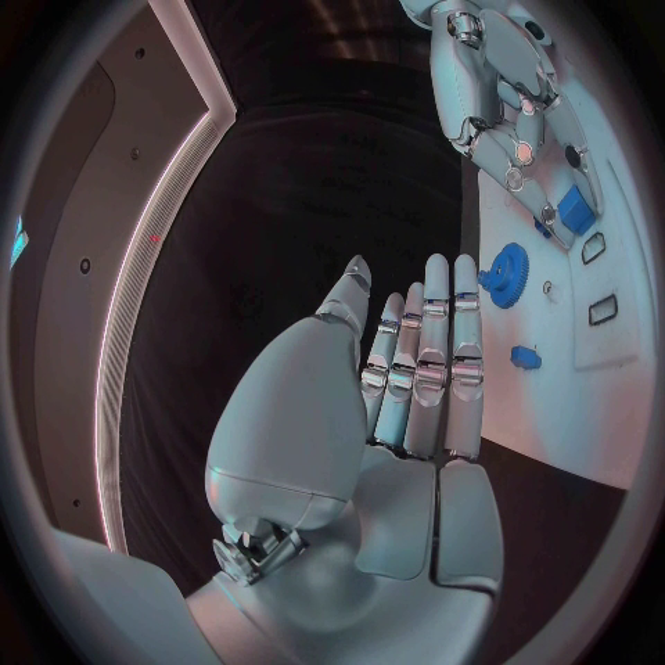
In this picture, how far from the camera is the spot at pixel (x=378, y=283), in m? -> 0.549 m
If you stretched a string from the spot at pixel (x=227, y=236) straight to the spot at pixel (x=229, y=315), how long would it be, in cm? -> 29.7 cm
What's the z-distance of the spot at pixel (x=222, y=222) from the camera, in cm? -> 70.6 cm
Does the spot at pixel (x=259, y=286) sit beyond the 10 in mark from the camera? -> yes
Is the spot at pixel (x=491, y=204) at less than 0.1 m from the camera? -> no
